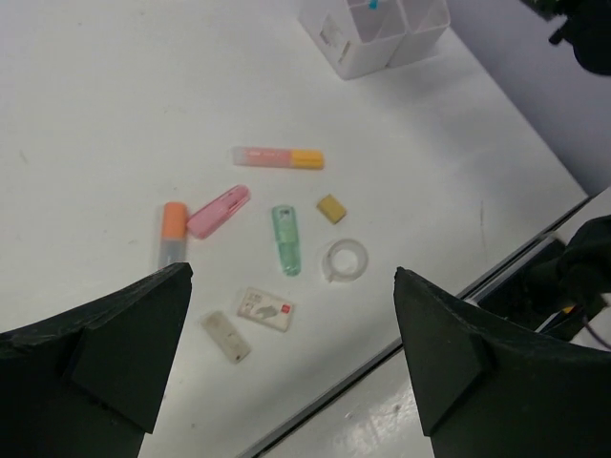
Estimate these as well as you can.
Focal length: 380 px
**Question:** Range to pixel x=221, y=57 (centimetres)? Just the number.
**Answer:** 52.5

**Question:** If you measured from the camera, how much farther would pixel x=548, y=240 be than pixel x=66, y=55 (centimetres)? Just the number.
**Answer:** 9.3

**Question:** Depth to the orange-capped marker near x=173, y=234, please. Give it in centimetres. Just the number.
**Answer:** 39.5

**Question:** Give a pixel on a pink marker, and its distance along the optical axis in centimetres.
**Answer:** x=219, y=211, 42.4 cm

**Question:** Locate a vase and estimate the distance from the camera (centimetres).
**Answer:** not in the image

